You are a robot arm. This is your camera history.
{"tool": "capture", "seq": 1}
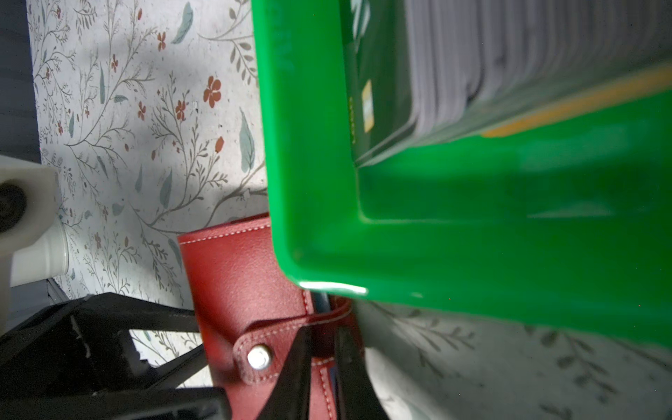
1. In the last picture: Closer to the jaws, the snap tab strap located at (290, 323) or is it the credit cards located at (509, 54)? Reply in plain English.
The answer is the snap tab strap.
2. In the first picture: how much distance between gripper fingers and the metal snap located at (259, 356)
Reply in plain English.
Approximately 2.7 cm.
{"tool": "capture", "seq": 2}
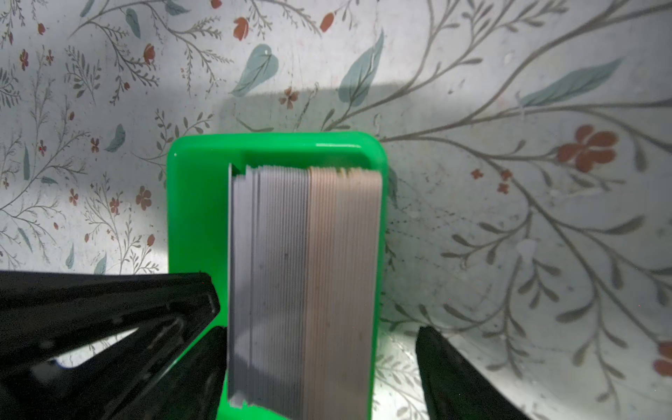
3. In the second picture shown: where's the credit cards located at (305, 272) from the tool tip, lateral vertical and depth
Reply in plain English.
Roughly 0.5 cm to the left, 3.5 cm up and 0.2 cm back.
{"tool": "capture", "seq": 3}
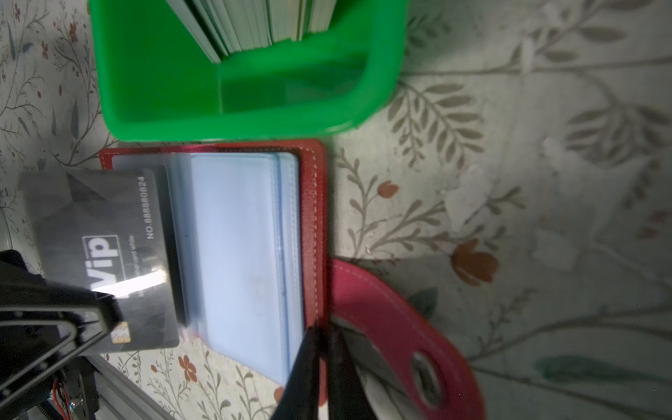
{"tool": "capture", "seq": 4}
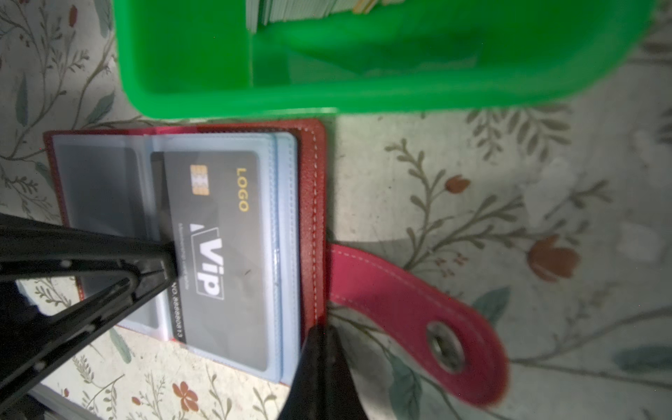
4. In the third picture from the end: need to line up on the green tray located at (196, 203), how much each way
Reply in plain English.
Just 5.8 cm to the left and 3.9 cm up.
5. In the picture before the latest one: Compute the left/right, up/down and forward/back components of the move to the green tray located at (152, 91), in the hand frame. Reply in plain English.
Move the gripper 6.0 cm to the left, 8.4 cm up and 3.1 cm forward.
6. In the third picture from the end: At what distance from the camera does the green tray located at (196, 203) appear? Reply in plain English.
10.9 cm, roughly.
